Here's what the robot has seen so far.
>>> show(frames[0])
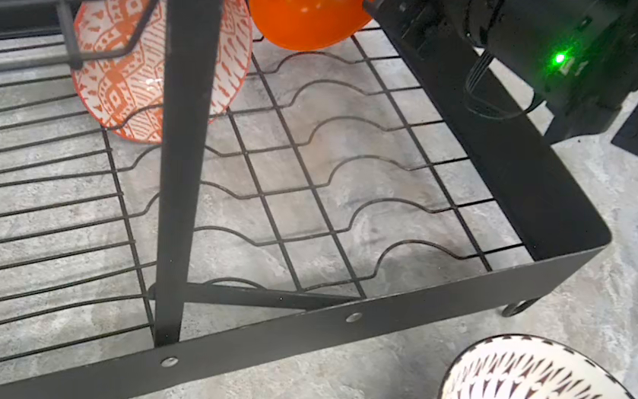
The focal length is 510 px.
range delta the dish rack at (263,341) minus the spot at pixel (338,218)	-0.14 m
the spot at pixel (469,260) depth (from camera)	0.38 m
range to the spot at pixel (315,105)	0.43 m
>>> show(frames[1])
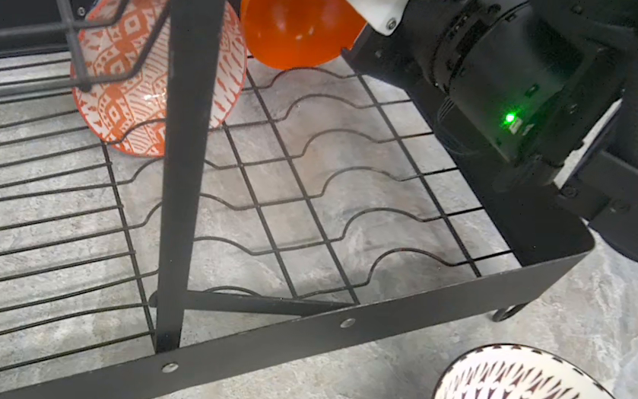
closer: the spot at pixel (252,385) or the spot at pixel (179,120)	the spot at pixel (179,120)
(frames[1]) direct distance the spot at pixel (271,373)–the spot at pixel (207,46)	0.22 m
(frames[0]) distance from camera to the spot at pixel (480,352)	0.28 m
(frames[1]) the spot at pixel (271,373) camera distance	0.30 m
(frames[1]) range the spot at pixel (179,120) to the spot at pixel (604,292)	0.38 m
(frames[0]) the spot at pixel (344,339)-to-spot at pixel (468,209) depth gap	0.13 m
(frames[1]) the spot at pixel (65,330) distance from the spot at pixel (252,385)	0.12 m
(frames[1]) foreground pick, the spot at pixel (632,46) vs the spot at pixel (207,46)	the spot at pixel (207,46)
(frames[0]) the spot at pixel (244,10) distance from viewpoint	0.33 m
